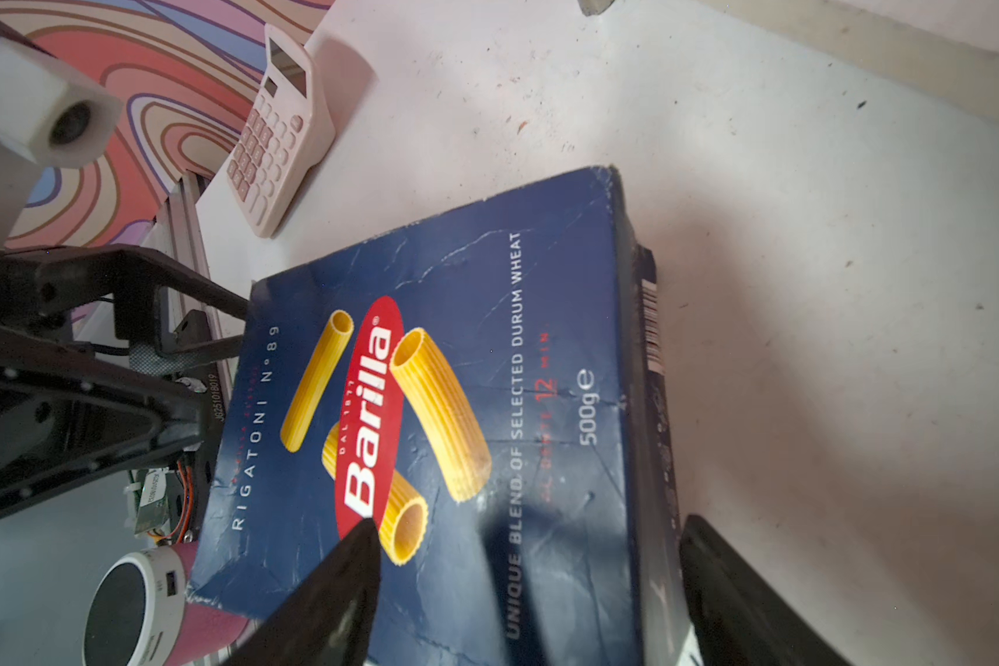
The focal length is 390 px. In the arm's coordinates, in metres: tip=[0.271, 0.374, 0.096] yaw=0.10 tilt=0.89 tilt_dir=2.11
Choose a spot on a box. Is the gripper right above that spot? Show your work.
Box: pixel (540, 574)
Going straight down, the gripper lands at: (536, 530)
Offset right in the picture: about 0.001 m
Offset up in the picture: about -0.009 m
Picture right, in the arm's axes = (cos(yaw), sin(yaw)) = (cos(0.10), sin(0.10)) = (0.995, 0.100)
Picture up, in the arm's axes = (-sin(yaw), cos(yaw)) = (-0.100, 0.995)
Move = offset right * picture right + offset up * picture up = 0.001 * (0.995, 0.100) + (-0.009) * (-0.100, 0.995) = (0.002, -0.009) m
Target = tip + move = (0.271, 0.374) + (0.002, -0.009) = (0.273, 0.365) m
Length of the move = sqrt(0.002^2 + (-0.009)^2) = 0.009 m
Lined up (within 0.02 m)? 0.009 < 0.02, so yes
